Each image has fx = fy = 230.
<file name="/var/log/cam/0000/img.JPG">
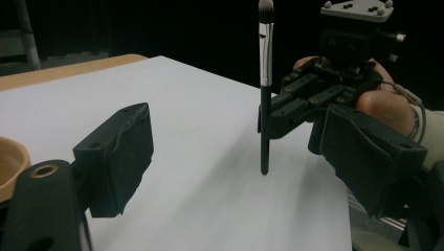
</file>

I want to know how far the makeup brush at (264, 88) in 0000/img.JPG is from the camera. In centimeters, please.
Looks like 16.0 centimeters.

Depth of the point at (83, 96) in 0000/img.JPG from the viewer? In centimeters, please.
37.4 centimeters from the camera.

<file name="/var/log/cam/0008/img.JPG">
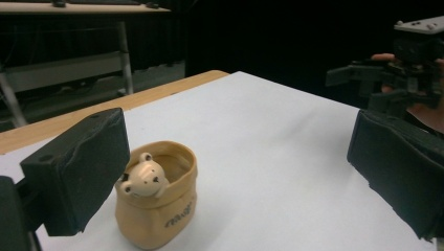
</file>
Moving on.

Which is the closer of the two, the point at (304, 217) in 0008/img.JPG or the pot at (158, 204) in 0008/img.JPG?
The pot at (158, 204) in 0008/img.JPG is closest.

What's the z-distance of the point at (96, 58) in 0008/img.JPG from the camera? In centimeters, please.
Roughly 164.2 centimeters.

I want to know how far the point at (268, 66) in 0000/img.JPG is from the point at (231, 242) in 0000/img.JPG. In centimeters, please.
My estimate is 15.8 centimeters.

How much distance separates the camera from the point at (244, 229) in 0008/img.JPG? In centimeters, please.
That's 25.4 centimeters.

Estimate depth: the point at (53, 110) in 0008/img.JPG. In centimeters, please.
Close to 170.0 centimeters.

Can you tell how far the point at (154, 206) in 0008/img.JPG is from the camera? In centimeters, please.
The point at (154, 206) in 0008/img.JPG sits about 19.5 centimeters away.

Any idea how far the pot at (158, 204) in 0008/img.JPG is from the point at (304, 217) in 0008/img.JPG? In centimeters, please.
~17.9 centimeters

